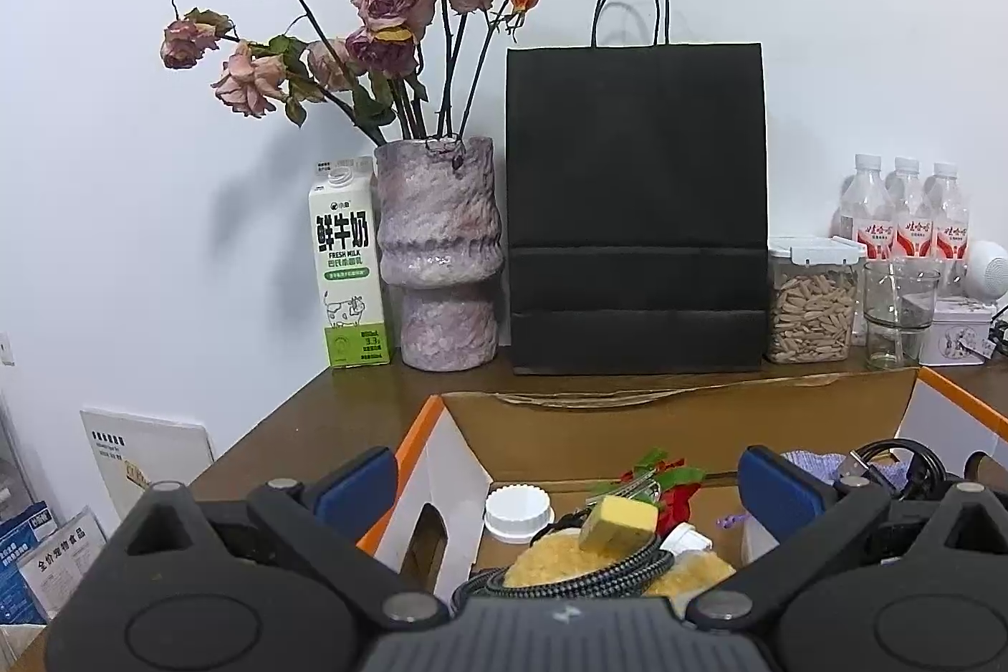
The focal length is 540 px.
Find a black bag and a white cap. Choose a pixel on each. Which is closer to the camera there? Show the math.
Black bag: pixel (635, 154), depth ~ 48.5 cm
White cap: pixel (519, 513), depth ~ 28.6 cm
Compare the depths: 28.6 < 48.5
Answer: white cap
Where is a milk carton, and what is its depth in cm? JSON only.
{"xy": [340, 205], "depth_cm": 52.7}
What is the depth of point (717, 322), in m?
0.510
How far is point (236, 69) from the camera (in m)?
0.365
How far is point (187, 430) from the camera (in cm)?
73.6
